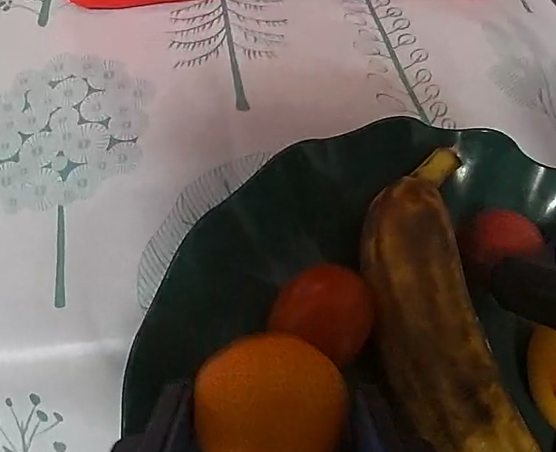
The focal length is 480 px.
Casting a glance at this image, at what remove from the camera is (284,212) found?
16.8 centimetres

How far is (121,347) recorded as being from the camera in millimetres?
162

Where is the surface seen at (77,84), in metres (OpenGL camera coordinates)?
(-0.094, 0.069, -0.206)

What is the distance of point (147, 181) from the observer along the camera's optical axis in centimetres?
18.9

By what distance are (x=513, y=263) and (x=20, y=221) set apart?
0.187 m

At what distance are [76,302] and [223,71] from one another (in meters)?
0.125

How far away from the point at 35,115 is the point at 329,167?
0.447 ft

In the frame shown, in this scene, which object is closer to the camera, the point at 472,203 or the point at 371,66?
the point at 472,203

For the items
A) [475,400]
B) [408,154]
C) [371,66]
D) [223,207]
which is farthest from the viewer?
[371,66]

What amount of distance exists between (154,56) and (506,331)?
20.1cm

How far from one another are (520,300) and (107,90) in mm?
192

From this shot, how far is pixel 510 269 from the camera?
14.3 cm

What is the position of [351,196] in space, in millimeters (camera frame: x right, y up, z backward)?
(28, 11, -178)

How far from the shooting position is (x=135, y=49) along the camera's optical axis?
218 millimetres

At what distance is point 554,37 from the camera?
27.4cm

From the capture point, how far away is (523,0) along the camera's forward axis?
0.286 metres

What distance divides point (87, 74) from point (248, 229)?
120mm

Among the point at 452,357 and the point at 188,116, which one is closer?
the point at 452,357

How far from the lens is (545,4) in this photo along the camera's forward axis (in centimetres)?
28.9

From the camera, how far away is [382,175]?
0.182 meters

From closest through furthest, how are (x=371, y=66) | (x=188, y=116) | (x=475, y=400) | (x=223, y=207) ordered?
(x=475, y=400), (x=223, y=207), (x=188, y=116), (x=371, y=66)

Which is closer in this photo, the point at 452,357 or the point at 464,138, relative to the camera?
the point at 452,357

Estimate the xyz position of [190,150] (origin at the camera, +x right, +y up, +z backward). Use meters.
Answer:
(-0.037, 0.032, -0.198)
